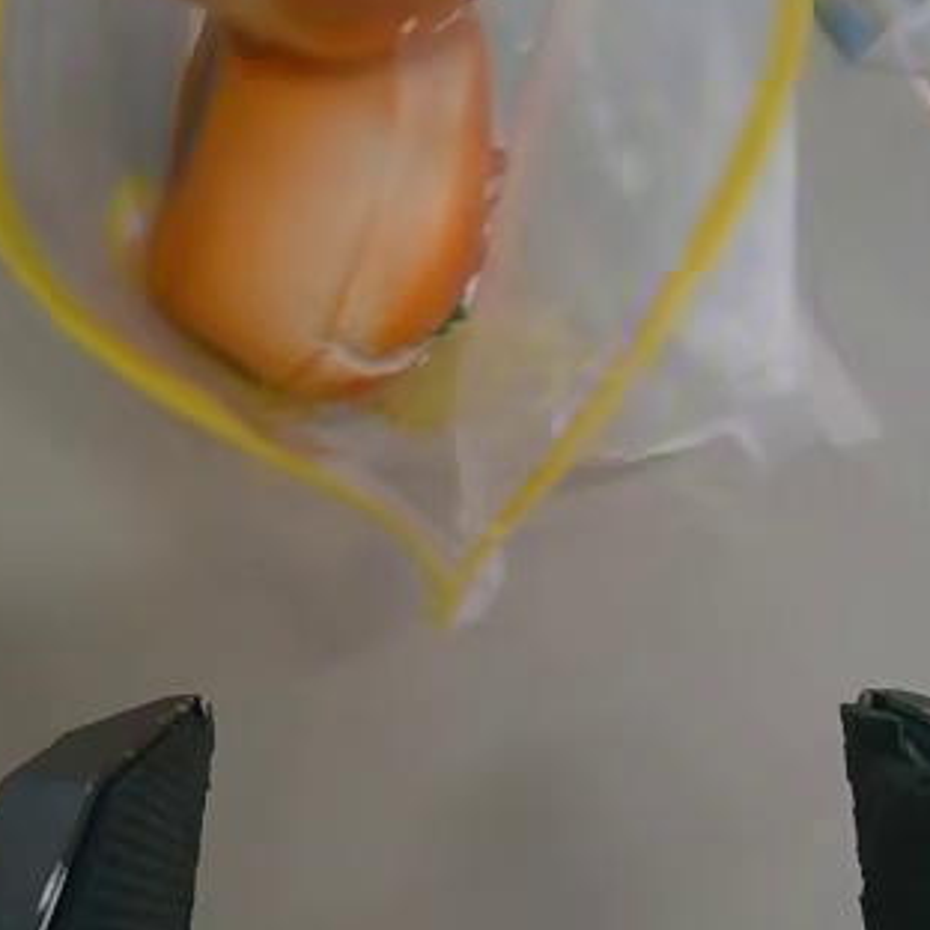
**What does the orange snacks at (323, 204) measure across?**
4.4 centimeters.

